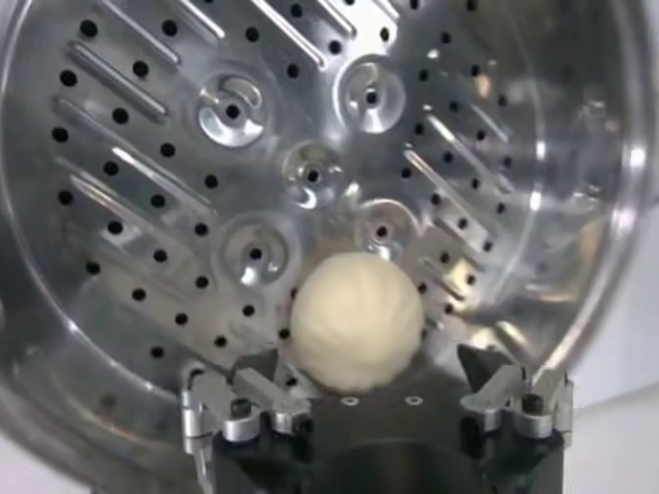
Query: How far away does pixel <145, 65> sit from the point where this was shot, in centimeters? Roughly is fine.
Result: 20 centimeters
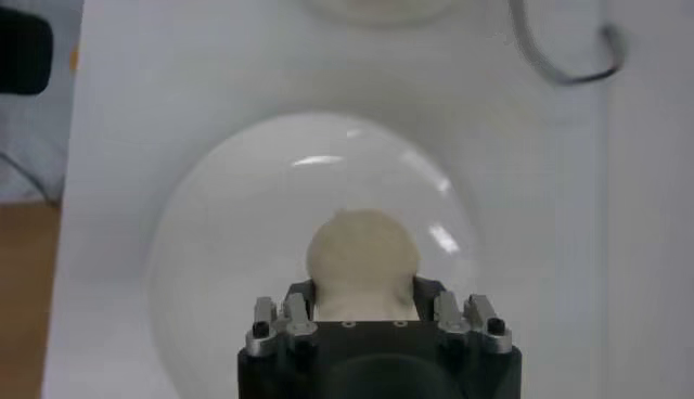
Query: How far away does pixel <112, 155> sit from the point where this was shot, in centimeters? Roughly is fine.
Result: 31 centimeters
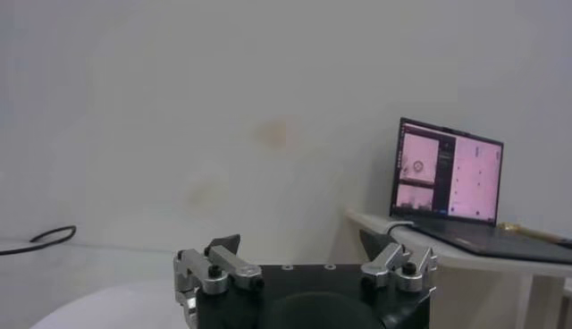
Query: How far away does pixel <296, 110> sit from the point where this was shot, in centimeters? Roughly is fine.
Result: 75 centimeters
